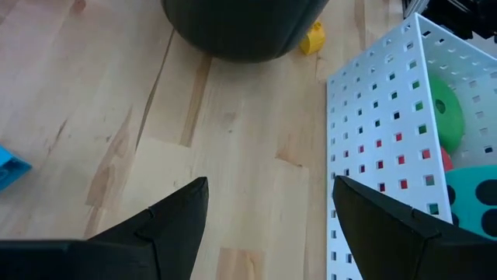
- Hit the white perforated tray at (378, 88) sideways toward the farthest side edge of the frame. Which way is that, right or left?
= left
- Would the blue block at (14, 166) get closer to the centre if the camera's view shifted left?
= yes
